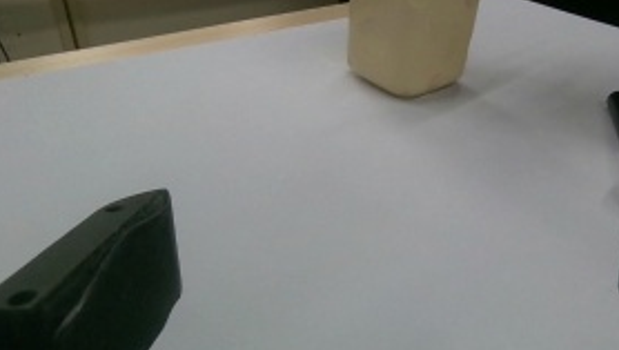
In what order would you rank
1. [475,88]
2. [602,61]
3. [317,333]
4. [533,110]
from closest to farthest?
1. [317,333]
2. [533,110]
3. [475,88]
4. [602,61]

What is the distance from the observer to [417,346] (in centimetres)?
19.5

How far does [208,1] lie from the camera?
162.1 centimetres

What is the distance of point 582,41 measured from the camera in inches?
20.26

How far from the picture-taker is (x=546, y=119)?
0.36m

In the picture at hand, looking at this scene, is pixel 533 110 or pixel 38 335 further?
pixel 533 110

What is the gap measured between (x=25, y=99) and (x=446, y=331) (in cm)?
32.8

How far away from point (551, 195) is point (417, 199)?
0.09m

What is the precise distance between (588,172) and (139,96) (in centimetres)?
32.1

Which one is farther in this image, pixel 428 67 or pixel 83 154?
pixel 428 67

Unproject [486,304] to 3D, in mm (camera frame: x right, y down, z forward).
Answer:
(81, 59, 213)

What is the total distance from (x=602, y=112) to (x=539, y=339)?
25.6 centimetres

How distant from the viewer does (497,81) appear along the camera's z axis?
0.42 metres

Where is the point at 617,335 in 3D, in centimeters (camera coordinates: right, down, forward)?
(13.5, 7.0, 19.9)

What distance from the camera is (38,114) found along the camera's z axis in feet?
1.13

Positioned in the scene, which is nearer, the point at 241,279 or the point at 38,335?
the point at 38,335

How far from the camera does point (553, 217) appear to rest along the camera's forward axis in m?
0.27

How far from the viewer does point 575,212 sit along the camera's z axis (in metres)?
0.27

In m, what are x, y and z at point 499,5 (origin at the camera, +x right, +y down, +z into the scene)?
(0.252, -0.224, 0.617)

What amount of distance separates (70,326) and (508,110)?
0.37 m

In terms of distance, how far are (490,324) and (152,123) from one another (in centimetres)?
25.0

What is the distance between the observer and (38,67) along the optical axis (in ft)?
1.52

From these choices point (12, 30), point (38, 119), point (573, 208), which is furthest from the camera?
point (12, 30)
